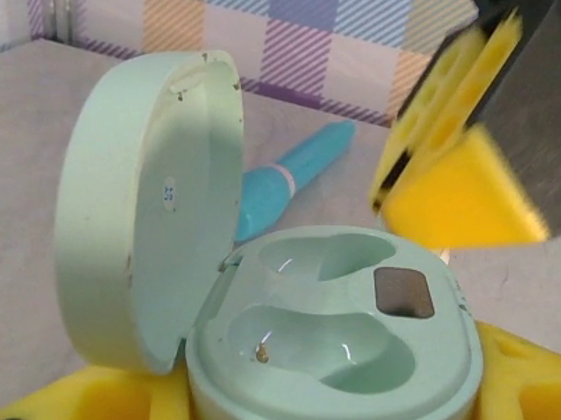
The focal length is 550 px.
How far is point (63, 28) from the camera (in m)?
0.755
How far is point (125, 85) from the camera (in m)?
0.060
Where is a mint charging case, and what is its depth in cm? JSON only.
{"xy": [326, 341], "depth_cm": 7.3}
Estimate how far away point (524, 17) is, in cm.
13.6
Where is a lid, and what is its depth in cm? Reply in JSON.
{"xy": [183, 200], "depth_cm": 8.5}
